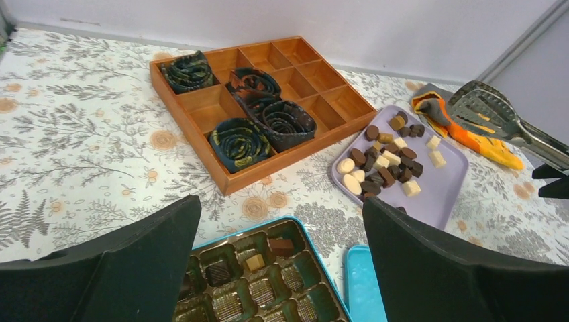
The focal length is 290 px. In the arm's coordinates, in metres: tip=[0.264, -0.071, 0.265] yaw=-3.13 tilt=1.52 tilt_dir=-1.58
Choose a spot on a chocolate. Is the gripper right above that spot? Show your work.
Chocolate: pixel (218, 274)
Going straight down, the gripper lands at: (227, 302)
Gap right in the image ≈ -0.016 m
Gap up in the image ≈ 0.028 m
Image right, in the arm's axes = (cos(yaw), sin(yaw)) = (cos(-3.13), sin(-3.13)) = (-1.000, -0.012)
Image up, in the arm's axes = (-sin(yaw), cos(yaw)) = (0.012, -1.000)
Move = gap right × image right + gap up × image up = -0.016 × (-1.000, -0.012) + 0.028 × (0.012, -1.000) = (0.016, -0.028) m
Target = tip + move = (0.264, -0.071) + (0.016, -0.028) = (0.280, -0.099) m
Length of the move = √(0.016² + (-0.028)²) = 0.032 m
Lined up (within 0.02 m)? 0.032 ≥ 0.02, so no
